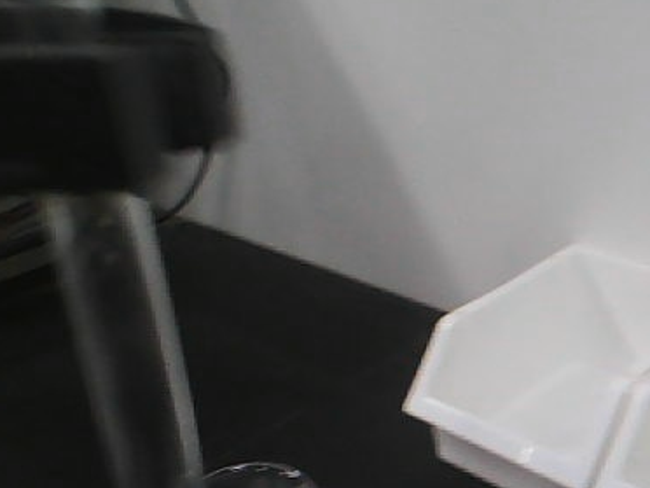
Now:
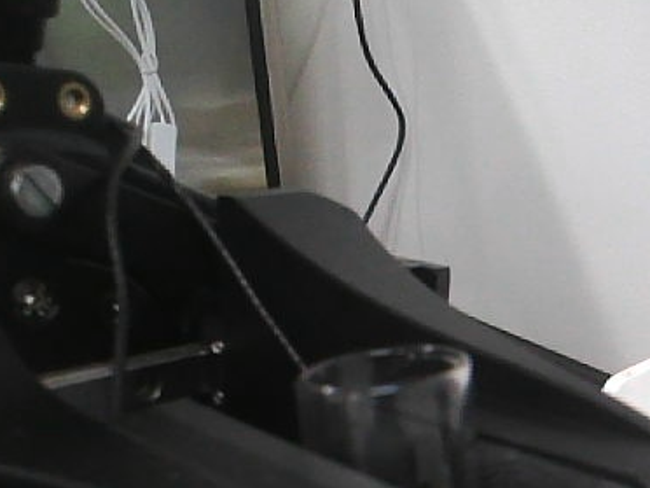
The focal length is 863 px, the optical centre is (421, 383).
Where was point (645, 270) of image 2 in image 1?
[476, 213]
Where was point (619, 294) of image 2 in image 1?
[454, 238]
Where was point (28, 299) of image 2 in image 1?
out of view
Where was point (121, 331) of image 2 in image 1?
out of view
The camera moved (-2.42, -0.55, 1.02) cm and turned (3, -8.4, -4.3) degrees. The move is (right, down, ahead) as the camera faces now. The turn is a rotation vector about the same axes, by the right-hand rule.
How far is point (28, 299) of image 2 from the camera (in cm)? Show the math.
Match in image 1: out of view, so can't triangulate
Depth by eye ≈ 13.7 cm
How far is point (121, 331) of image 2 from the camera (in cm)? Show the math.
Match in image 1: out of view, so can't triangulate
Depth by eye ≈ 14.6 cm
